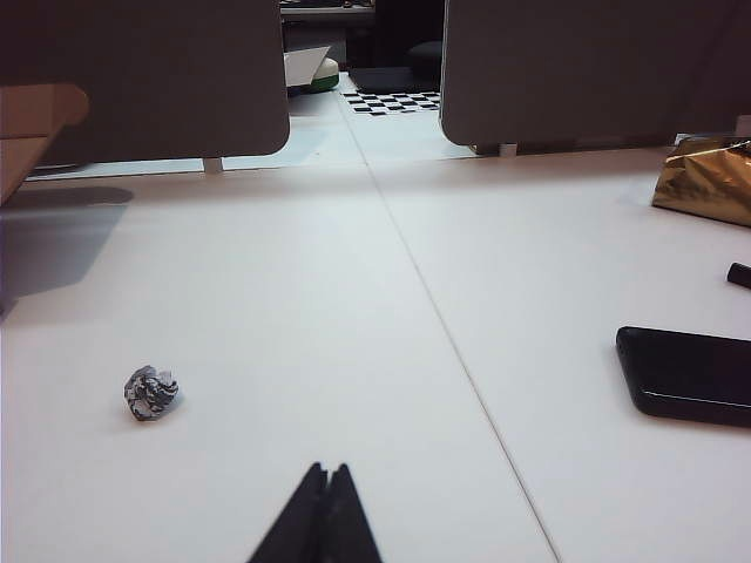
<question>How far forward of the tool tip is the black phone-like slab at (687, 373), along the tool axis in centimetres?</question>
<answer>19.4 centimeters.</answer>
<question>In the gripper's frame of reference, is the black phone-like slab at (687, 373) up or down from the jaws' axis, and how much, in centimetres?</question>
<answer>14.1 centimeters down.</answer>
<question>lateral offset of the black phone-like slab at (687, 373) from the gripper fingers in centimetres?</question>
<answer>19.3 centimeters right.</answer>
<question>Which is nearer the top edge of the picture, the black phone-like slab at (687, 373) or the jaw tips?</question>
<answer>The black phone-like slab at (687, 373).</answer>
